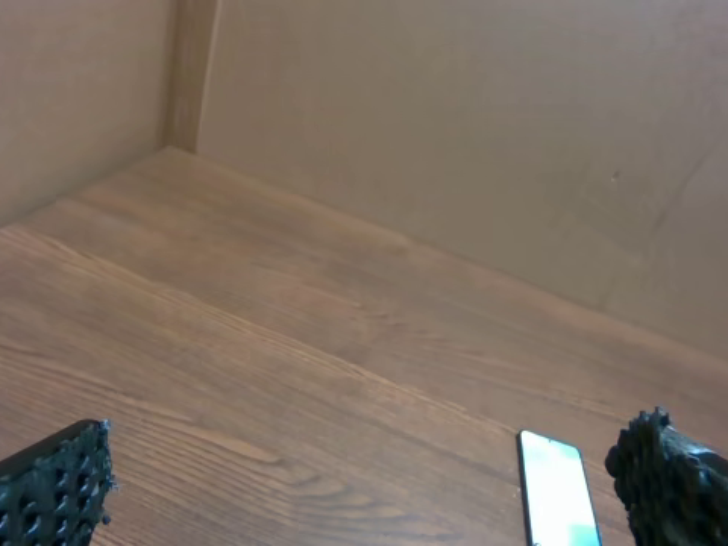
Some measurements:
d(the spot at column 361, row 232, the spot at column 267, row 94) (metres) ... 0.293
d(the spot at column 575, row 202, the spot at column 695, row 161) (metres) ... 0.175
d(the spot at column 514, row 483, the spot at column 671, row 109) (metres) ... 0.584
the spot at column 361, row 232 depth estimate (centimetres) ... 88.1
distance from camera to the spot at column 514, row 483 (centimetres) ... 53.2
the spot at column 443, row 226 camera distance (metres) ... 0.900
